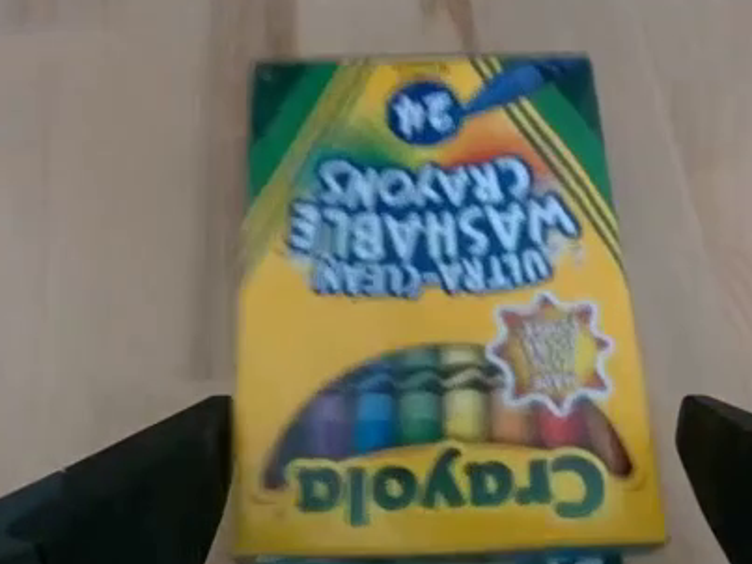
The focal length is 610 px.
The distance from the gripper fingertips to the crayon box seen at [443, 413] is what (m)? The crayon box seen at [443, 413] is 0.008 metres away.
